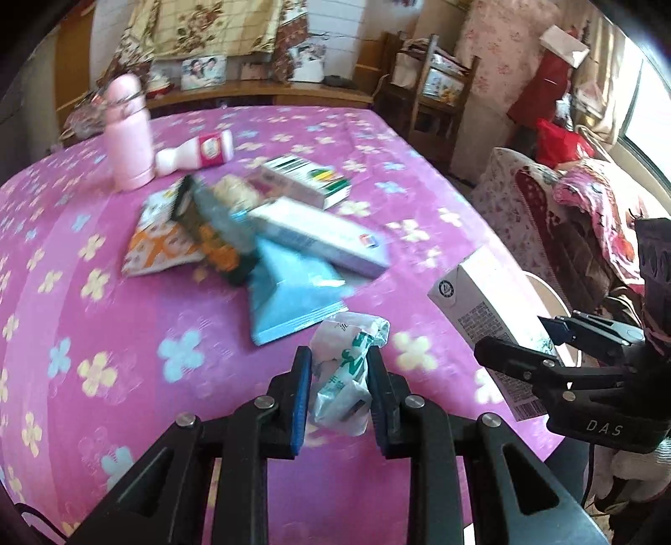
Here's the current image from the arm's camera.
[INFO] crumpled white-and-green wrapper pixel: [347, 369]
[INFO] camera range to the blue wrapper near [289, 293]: 18 cm.
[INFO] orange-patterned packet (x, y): [154, 239]
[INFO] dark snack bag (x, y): [209, 234]
